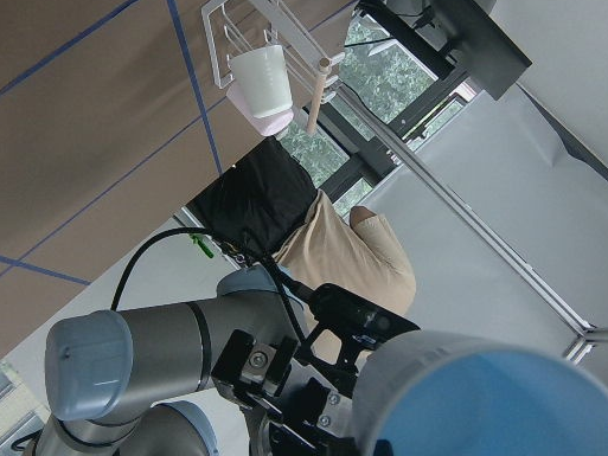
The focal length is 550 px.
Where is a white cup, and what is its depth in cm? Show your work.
Pixel: (257, 70)
Edges: (253, 50), (275, 114)
Apparent size = sqrt((275 - 253)**2 + (114 - 50)**2) = 68 px
Actual size ~ 8.6 cm
Depth = focal length * actual size / apparent size = 550 * 8.6 / 68 = 69.6 cm
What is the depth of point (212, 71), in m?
0.890
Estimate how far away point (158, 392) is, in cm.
45.6
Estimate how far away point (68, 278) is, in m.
1.133
